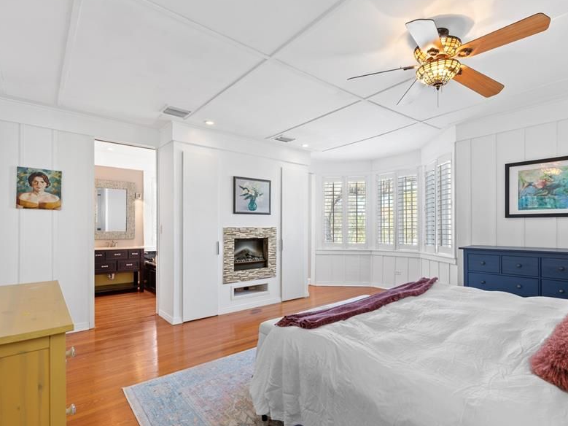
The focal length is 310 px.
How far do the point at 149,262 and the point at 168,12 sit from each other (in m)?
5.08

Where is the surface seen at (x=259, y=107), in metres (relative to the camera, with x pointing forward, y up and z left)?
(3.70, 1.21, 0.26)

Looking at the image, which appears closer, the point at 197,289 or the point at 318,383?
the point at 318,383

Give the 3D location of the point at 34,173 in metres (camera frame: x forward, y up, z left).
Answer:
(3.89, 0.45, 2.85)

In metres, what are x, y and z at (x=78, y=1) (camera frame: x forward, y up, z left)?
(2.09, 1.29, 1.25)

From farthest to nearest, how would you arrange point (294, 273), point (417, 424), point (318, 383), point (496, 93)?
point (294, 273), point (496, 93), point (318, 383), point (417, 424)

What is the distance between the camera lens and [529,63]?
257 cm

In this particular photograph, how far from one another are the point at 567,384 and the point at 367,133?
13.1 feet

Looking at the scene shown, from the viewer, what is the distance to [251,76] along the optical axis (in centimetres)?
297

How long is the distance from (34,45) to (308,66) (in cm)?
212

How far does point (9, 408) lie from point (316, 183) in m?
6.20

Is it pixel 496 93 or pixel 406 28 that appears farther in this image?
pixel 496 93

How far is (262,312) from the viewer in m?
4.66

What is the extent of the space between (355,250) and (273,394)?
16.4 feet

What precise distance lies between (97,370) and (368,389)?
106 inches

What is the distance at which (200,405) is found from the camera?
226 cm

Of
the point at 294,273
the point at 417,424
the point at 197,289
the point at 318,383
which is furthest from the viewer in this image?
the point at 294,273

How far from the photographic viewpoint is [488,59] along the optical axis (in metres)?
2.53

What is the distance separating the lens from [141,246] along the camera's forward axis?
694 cm

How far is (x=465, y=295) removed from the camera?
2423mm

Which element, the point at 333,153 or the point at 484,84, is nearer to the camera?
the point at 484,84

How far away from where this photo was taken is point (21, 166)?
3.84 metres

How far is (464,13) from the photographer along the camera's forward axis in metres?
1.98
